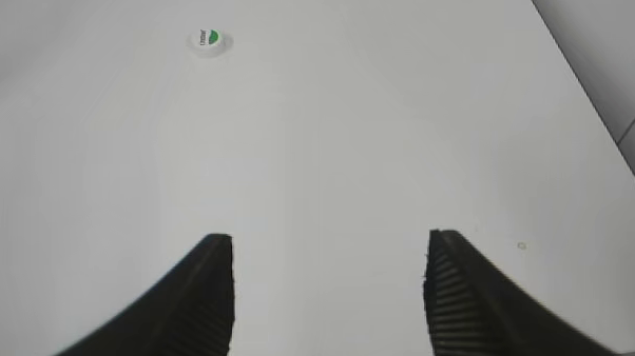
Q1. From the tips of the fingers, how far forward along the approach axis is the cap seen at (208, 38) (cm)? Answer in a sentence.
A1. In the pointing direction, the distance still to close between the jaws and the cap seen at (208, 38) is 41.6 cm.

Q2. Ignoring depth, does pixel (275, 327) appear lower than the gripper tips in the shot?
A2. Yes.

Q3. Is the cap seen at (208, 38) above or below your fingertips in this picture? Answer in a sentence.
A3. The cap seen at (208, 38) appears above the fingertips in the picture.

